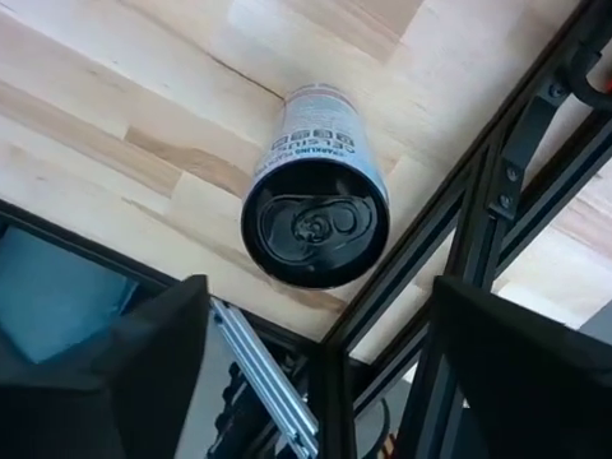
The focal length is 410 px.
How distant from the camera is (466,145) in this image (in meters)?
0.29

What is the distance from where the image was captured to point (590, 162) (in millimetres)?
278

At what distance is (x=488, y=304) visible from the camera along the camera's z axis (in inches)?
3.42

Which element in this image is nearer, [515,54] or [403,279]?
[515,54]

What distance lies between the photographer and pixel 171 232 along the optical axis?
0.34 m

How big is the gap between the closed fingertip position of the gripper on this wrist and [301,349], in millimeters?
296

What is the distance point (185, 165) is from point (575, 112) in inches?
10.77

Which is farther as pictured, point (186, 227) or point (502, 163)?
point (186, 227)

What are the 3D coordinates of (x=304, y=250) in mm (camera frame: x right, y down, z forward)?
(-1, 8, 160)

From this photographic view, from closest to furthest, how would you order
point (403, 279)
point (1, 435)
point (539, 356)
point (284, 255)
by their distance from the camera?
point (1, 435)
point (539, 356)
point (284, 255)
point (403, 279)

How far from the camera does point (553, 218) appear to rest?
0.32 meters

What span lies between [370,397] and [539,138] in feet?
0.87

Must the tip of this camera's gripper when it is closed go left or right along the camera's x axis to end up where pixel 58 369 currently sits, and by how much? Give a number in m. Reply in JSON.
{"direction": "left", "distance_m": 0.043}

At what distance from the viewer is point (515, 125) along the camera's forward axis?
25.4 cm

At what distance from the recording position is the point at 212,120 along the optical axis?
0.29 metres

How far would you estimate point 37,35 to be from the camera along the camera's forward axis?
26.8cm

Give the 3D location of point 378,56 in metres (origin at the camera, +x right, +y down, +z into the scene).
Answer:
(0.046, -0.111, 0.269)

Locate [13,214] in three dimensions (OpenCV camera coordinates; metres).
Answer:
(-0.240, -0.012, 0.331)

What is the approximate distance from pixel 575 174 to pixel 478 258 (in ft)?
0.34

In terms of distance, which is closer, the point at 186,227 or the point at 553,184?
the point at 553,184

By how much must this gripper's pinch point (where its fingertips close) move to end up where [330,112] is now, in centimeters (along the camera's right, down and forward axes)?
(0.5, -7.3, 8.7)

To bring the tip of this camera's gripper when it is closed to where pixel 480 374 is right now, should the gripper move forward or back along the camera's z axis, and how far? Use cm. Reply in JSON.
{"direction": "back", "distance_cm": 2.3}

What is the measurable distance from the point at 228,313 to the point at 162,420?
0.30 meters

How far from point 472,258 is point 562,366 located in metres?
0.19

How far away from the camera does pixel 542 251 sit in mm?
332

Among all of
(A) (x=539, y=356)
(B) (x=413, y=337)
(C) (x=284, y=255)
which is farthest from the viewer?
(B) (x=413, y=337)

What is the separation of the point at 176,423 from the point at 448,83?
0.26 m
